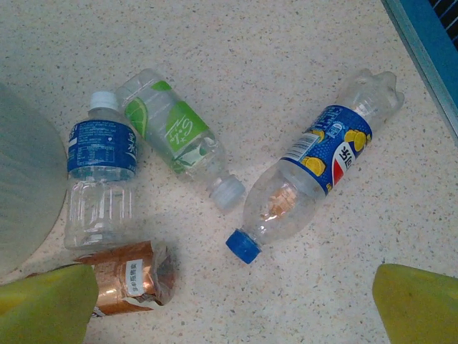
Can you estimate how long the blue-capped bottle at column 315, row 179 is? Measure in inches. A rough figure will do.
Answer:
9
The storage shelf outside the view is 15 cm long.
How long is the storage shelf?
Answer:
15 cm
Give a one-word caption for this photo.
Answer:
Bottles
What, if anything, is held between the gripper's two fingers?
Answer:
The gripper's fingers are apart and are not holding anything.
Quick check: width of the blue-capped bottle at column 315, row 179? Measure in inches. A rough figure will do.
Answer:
2
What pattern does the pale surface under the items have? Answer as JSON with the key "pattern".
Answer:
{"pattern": "speckled"}
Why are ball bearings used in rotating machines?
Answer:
They reduce friction between moving parts so that shafts and wheels can turn smoothly.
